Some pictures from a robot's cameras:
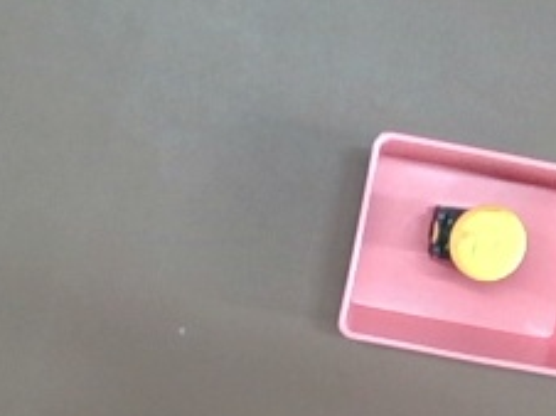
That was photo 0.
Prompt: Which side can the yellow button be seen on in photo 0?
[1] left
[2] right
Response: [2] right

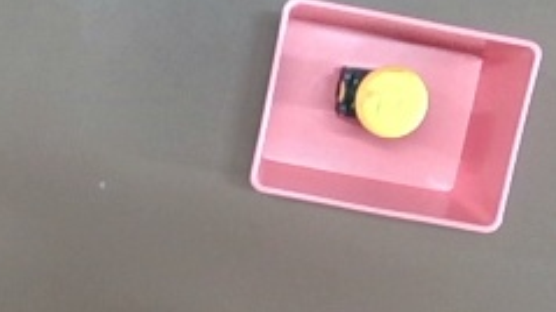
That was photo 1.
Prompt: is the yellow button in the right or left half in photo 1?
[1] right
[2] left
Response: [1] right

